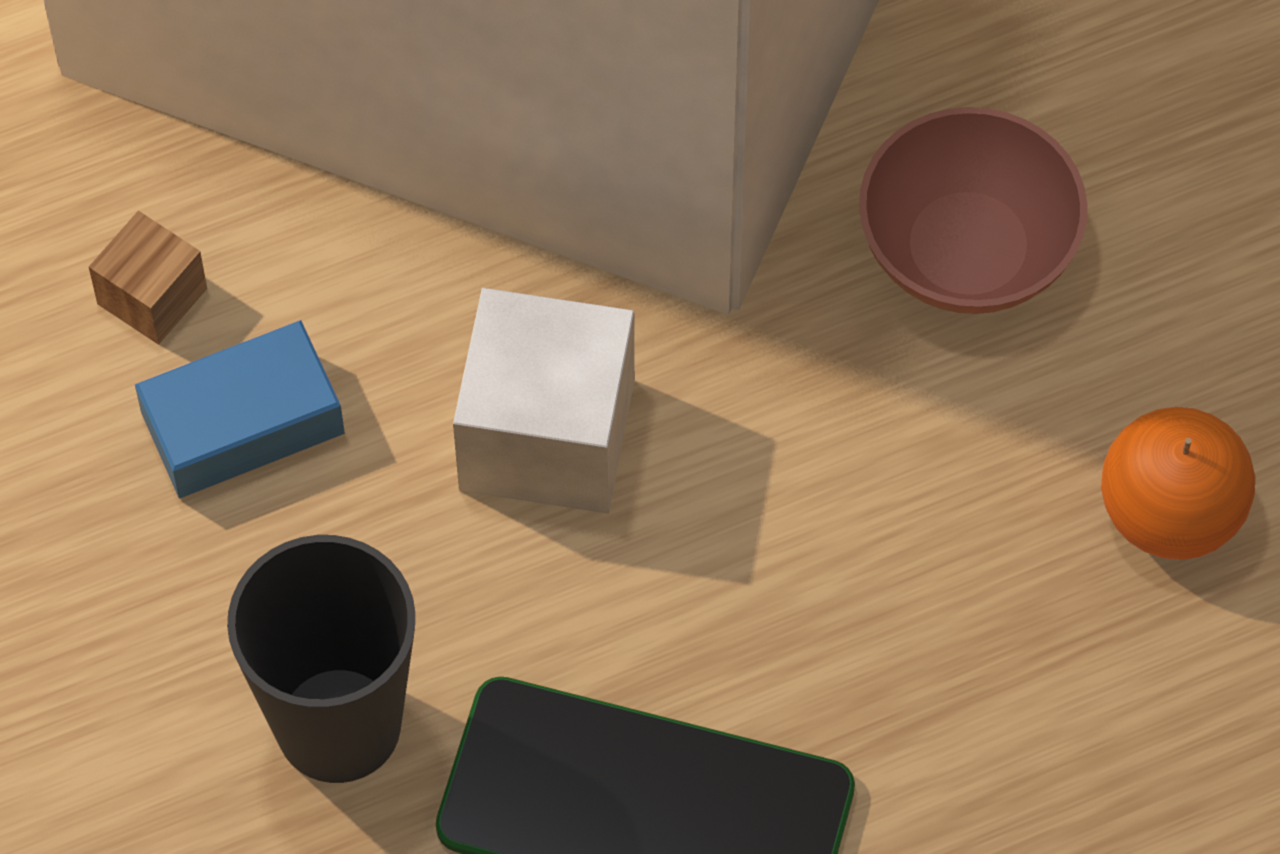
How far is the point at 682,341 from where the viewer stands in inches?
73.25

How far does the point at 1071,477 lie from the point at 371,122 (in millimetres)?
320

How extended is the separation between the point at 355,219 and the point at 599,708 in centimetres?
24.8

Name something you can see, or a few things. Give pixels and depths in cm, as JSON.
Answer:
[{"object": "cup", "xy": [326, 649], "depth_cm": 177.6}, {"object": "phone", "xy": [629, 783], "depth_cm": 176.5}]

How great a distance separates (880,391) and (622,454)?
0.110 metres

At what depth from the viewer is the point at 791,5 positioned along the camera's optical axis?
1735 millimetres

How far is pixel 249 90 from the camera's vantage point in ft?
6.107

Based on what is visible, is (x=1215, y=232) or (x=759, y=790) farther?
(x=1215, y=232)

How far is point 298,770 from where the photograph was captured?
1.775m

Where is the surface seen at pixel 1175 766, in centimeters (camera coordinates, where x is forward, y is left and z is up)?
(177.6, -21.1, -13.4)

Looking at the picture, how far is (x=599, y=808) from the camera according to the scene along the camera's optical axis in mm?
1760

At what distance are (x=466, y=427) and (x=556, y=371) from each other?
1.68 inches

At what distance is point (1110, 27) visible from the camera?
1.927m

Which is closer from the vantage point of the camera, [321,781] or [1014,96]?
[321,781]

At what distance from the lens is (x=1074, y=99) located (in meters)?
1.912

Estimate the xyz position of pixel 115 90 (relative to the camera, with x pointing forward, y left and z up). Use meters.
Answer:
(1.910, 0.222, 0.143)

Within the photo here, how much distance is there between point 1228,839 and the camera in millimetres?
1762
